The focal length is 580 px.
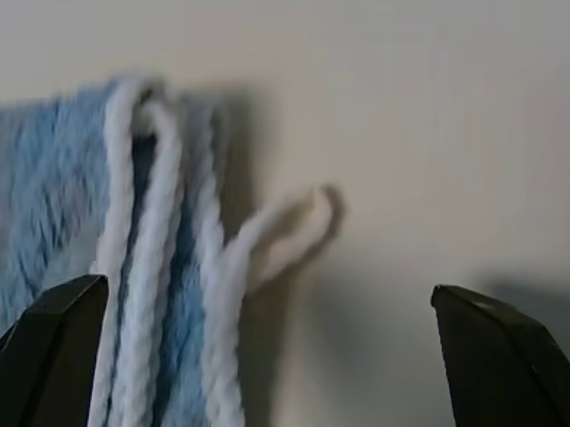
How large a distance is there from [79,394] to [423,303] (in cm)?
9.9

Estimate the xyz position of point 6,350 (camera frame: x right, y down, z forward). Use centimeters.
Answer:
(-4.1, 2.0, 8.0)

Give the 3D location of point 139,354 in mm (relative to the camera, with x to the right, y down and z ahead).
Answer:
(-42, 41, 160)

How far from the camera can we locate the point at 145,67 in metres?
0.226

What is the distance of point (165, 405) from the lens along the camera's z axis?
0.164 metres

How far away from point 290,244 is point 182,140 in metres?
0.045

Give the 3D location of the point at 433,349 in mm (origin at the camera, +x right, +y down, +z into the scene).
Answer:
(40, 37, 156)

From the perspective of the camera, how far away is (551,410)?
83 mm

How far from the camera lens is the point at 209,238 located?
0.172 meters

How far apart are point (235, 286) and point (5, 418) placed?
100 mm

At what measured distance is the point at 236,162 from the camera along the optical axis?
0.198 meters

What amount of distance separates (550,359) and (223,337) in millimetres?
92

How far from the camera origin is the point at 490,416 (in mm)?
101

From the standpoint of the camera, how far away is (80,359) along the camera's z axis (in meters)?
0.095

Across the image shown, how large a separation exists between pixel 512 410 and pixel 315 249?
91mm

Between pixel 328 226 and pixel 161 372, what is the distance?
2.63 inches

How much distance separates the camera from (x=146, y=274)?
16.4 cm

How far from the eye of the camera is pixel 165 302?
0.549ft
